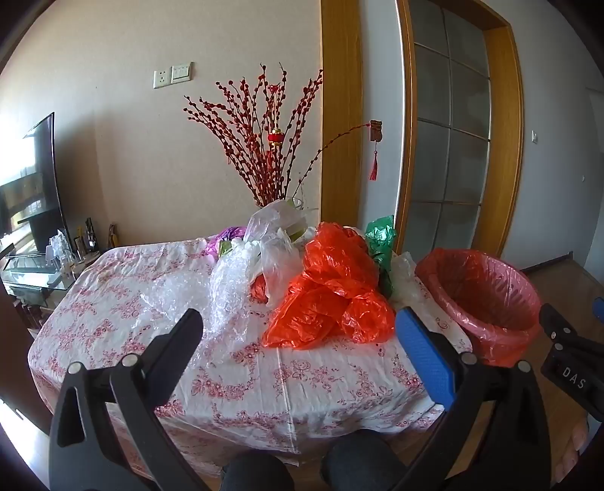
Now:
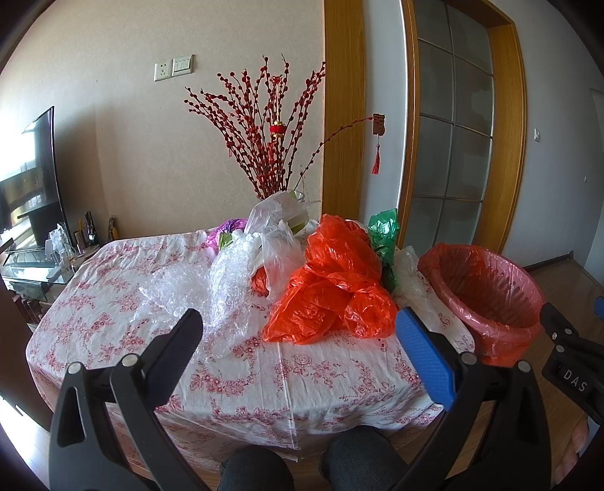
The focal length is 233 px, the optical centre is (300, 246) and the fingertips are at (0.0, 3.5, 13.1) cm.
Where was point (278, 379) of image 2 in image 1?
[277, 384]
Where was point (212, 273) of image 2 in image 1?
[212, 281]
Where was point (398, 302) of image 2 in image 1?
[395, 307]
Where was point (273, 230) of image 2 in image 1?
[272, 238]
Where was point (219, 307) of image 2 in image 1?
[218, 313]
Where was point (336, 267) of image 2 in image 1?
[334, 274]
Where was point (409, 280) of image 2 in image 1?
[406, 286]
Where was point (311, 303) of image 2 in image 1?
[309, 310]
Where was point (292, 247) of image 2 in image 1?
[290, 255]
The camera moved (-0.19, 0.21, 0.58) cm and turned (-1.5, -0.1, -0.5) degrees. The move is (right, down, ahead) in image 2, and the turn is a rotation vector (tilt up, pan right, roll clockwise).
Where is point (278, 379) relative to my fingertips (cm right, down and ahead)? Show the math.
Same point in image 1: (277, 384)
Lens distortion: too large to triangulate
Estimated depth ≈ 20.5 cm
Right of the camera ≈ -2.2 cm
Down from the camera ≈ 13.3 cm
From the fingertips = (right, down, depth) − fingertips = (-2.2, 13.3, 20.5) − (0.0, 3.5, 13.1) = (-2.2, 9.8, 7.4) cm
Between the fingers? no
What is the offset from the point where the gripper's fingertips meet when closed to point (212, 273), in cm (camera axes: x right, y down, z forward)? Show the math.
Same point in image 1: (212, 281)
Lens distortion: small
With the camera's turn undone = (212, 281) rotated by (1.5, 0.1, 0.5) degrees = (213, 274)
Parallax in x = 213 − 212 = 1 px, too small to triangulate
Estimated depth ≈ 32.7 cm
Right of the camera ≈ -13.0 cm
Down from the camera ≈ 4.0 cm
From the fingertips = (right, down, depth) − fingertips = (-13.0, 4.0, 32.7) − (0.0, 3.5, 13.1) = (-13.0, 0.5, 19.6) cm
Between the fingers? no
